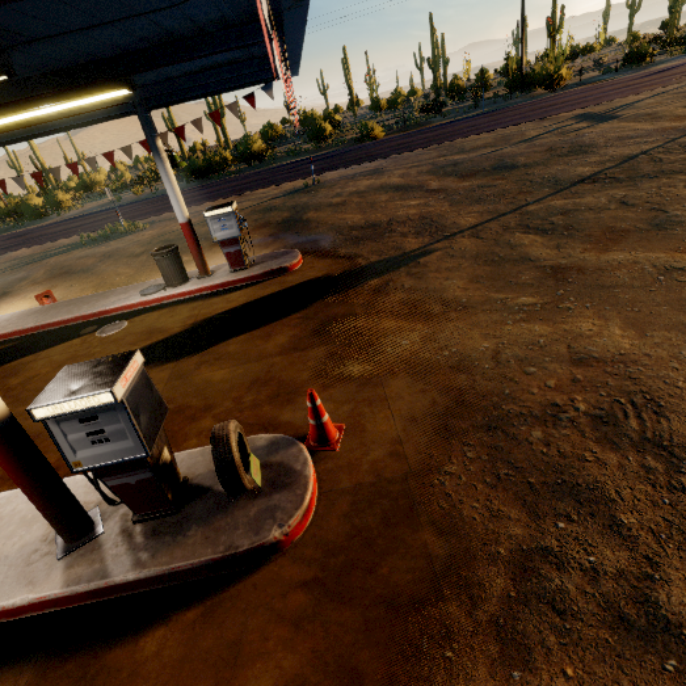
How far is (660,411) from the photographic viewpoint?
4.14 m

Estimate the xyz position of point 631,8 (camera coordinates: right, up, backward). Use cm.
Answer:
(3323, 3852, -4866)

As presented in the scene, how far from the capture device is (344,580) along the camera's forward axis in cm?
335

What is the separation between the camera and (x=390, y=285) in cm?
820

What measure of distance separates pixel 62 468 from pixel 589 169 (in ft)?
44.3

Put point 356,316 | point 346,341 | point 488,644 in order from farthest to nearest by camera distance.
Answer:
point 356,316 → point 346,341 → point 488,644

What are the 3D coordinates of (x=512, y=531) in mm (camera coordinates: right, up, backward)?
(1377, -1537, -3434)

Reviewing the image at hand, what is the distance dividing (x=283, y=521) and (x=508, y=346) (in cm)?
365

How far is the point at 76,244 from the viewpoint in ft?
59.5

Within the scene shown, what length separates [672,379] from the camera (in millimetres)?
4473

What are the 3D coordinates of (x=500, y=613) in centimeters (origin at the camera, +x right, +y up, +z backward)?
(110, -189, -295)

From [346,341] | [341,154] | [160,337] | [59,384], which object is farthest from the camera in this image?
[341,154]

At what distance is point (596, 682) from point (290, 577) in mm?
2155

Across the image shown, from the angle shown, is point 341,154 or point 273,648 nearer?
point 273,648

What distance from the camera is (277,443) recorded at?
4588 millimetres

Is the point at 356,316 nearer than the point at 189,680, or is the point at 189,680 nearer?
the point at 189,680

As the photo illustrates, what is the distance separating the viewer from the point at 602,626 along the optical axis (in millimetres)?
2766

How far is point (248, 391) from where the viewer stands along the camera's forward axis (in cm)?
596

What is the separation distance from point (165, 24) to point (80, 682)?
6005 millimetres

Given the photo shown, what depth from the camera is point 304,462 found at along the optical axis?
14.0 feet

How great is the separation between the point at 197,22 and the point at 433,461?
5405 millimetres

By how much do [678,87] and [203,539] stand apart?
2579cm

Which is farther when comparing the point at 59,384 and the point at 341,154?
the point at 341,154
